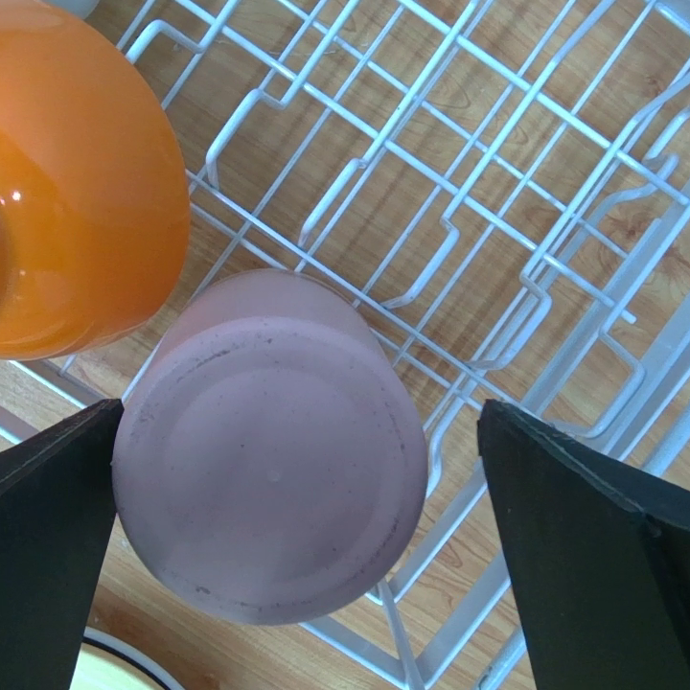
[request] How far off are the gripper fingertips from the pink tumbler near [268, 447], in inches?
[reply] 1.4 inches
